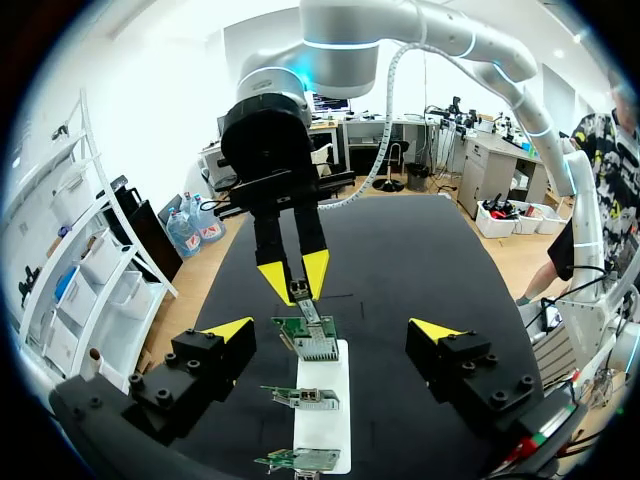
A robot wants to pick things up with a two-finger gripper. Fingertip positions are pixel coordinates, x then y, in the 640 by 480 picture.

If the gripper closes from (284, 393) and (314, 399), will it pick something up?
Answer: No

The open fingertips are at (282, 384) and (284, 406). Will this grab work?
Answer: Yes

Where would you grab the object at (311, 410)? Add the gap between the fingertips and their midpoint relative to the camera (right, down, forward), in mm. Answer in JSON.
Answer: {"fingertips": [[298, 410], [299, 383]], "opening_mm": 33, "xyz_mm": [-32, 162, 179]}

